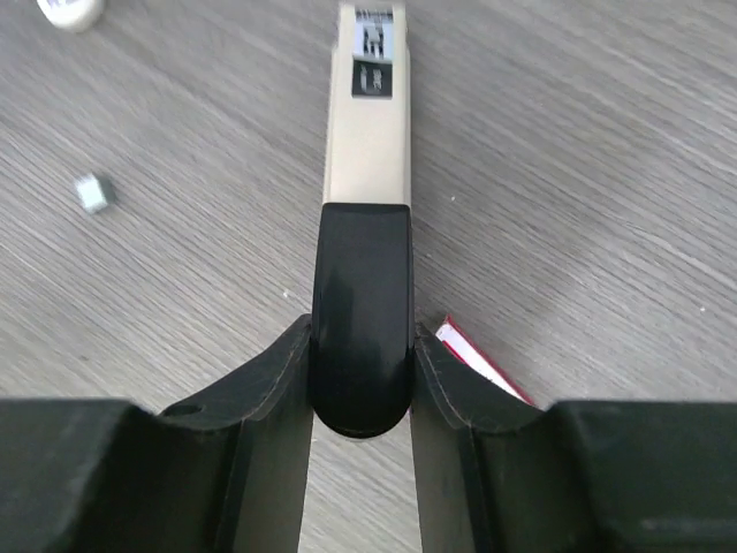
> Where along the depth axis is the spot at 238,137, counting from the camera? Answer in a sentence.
Along the camera's viewing axis, the spot at 238,137 is 0.205 m out.
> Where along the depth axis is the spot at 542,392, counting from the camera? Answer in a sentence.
Along the camera's viewing axis, the spot at 542,392 is 0.188 m out.
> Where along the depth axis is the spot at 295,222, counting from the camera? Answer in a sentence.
Along the camera's viewing axis, the spot at 295,222 is 0.203 m out.
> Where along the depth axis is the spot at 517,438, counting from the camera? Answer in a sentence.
Along the camera's viewing axis, the spot at 517,438 is 0.044 m out.
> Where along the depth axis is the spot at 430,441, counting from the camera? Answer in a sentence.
Along the camera's viewing axis, the spot at 430,441 is 0.099 m out.
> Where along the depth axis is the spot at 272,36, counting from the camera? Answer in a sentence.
Along the camera's viewing axis, the spot at 272,36 is 0.199 m out.
